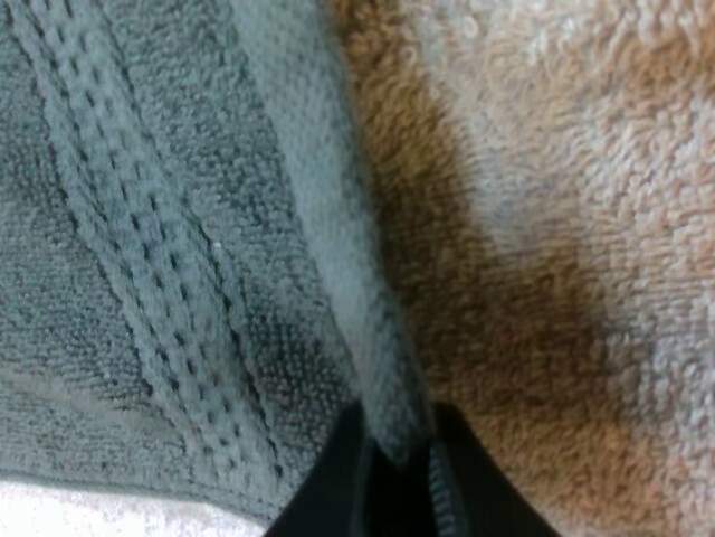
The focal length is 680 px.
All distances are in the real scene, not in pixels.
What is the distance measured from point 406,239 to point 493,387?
0.036m

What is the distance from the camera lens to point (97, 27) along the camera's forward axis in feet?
0.434

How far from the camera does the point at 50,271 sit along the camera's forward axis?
0.160 m

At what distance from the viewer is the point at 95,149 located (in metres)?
0.142

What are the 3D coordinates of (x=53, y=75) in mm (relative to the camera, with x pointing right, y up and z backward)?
(-63, 41, -139)

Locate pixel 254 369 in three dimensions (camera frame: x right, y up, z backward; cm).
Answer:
(-2.5, -2.0, -15.2)

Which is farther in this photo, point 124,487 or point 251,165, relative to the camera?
point 124,487

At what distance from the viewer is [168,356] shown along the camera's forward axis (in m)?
0.156

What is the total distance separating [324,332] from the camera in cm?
14.0

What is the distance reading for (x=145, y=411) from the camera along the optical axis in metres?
0.167

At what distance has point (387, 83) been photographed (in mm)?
130

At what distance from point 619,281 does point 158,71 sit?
94mm

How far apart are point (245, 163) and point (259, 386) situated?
0.050 m

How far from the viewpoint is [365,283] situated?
12.6 cm

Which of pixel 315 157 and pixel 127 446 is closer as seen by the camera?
pixel 315 157

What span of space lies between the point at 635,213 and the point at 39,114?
119 millimetres

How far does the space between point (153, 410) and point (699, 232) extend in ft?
0.410

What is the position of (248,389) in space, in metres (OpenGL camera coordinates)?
(-0.026, -0.025, -0.154)

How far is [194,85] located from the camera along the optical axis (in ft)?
0.428

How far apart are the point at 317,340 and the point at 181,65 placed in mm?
60

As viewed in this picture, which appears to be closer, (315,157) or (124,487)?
(315,157)
